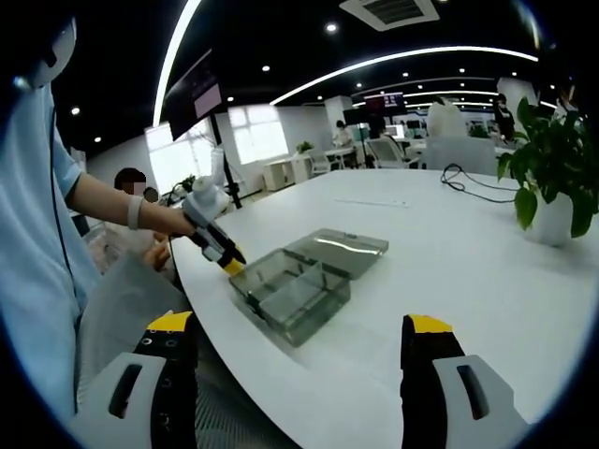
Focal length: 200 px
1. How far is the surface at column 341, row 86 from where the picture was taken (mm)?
~4495mm
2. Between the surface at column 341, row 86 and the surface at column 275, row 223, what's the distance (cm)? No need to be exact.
~573cm
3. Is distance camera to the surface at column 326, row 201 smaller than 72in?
yes
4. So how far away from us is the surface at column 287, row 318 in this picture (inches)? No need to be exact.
~10in
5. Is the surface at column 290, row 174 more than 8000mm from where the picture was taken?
no
